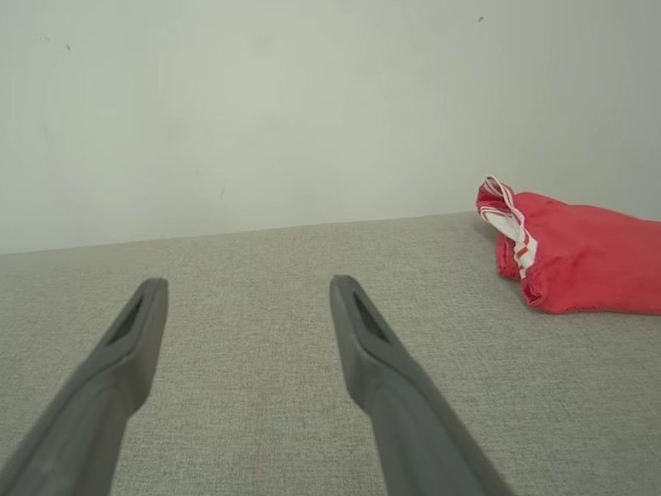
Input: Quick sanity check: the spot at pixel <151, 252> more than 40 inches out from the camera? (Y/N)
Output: N
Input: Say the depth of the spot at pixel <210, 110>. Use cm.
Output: 60.2 centimetres
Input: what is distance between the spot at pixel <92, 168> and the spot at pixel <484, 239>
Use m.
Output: 0.585 metres
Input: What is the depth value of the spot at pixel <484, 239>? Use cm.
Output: 43.0 centimetres
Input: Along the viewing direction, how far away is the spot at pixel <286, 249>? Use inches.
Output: 16.7 inches
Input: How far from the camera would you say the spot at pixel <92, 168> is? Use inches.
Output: 24.6 inches
